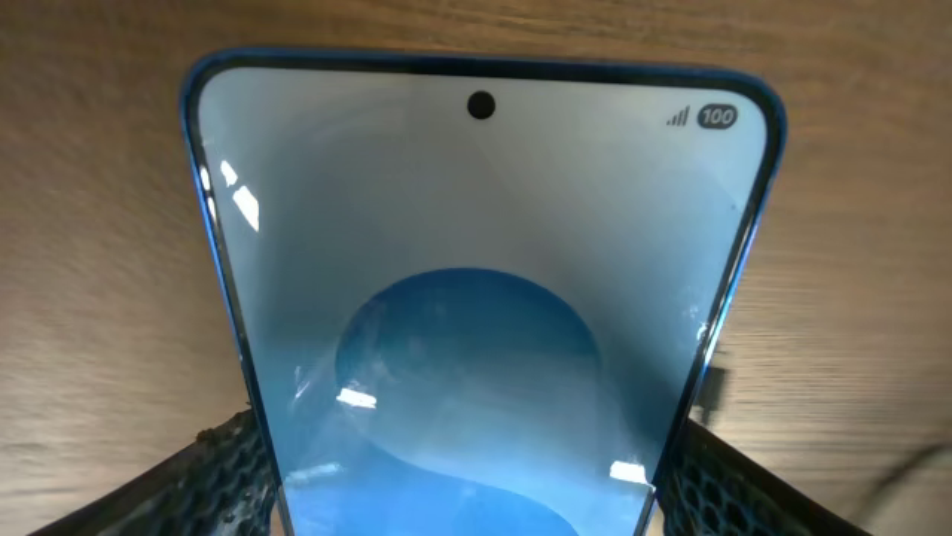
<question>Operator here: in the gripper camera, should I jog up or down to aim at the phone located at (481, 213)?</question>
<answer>Up.</answer>
